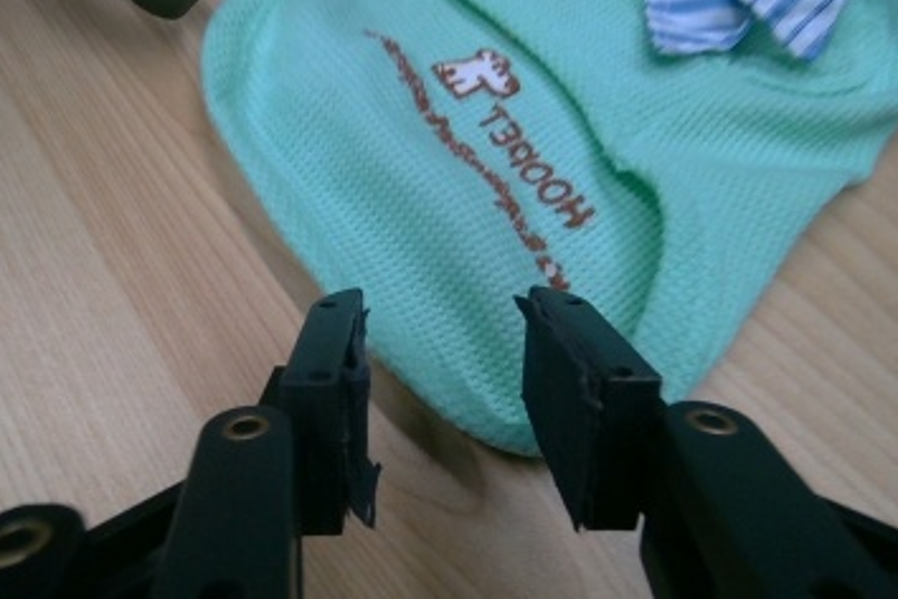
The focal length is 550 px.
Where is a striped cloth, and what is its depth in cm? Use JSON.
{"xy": [701, 21], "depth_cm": 16.6}
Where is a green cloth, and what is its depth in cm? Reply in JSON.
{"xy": [615, 173], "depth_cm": 14.9}
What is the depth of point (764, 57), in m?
0.17
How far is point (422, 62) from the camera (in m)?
0.16
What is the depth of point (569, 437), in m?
0.08
